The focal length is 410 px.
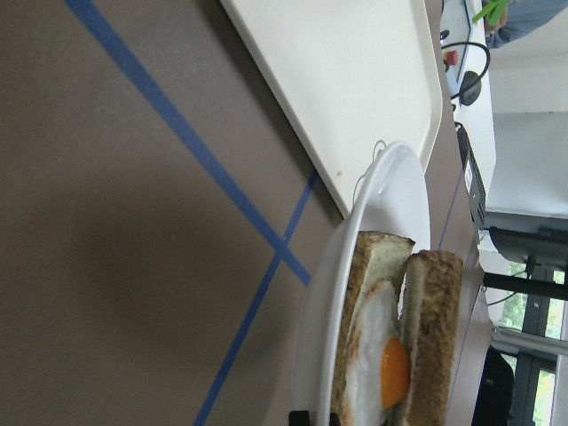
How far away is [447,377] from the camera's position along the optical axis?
193 mm

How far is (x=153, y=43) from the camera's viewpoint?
19.7 cm

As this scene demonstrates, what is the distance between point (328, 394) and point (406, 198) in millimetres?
148

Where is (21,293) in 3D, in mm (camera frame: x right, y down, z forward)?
(-104, 31, 163)

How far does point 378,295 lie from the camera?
193mm

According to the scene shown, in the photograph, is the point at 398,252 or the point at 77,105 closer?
the point at 77,105

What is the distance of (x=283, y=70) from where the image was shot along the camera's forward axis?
28.0 centimetres

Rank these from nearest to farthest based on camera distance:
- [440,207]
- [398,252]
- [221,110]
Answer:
[398,252], [221,110], [440,207]

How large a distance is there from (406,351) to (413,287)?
0.030 metres

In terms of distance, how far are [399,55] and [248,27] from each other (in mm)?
268

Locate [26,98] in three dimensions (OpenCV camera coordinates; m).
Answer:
(-0.098, -0.044, 0.156)

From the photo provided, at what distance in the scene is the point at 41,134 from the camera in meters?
0.162

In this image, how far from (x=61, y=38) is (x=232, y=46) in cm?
10.1

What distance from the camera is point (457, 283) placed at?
197 millimetres

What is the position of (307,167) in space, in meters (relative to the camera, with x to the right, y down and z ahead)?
(0.018, -0.038, 0.324)

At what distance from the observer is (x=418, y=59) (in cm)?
49.9

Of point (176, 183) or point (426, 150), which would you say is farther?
point (426, 150)

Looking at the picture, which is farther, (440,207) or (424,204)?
(440,207)

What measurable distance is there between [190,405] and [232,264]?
3.36 inches

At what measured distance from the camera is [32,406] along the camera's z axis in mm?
170

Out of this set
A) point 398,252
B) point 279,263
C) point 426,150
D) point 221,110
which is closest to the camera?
point 398,252

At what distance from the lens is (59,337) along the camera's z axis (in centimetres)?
17.7
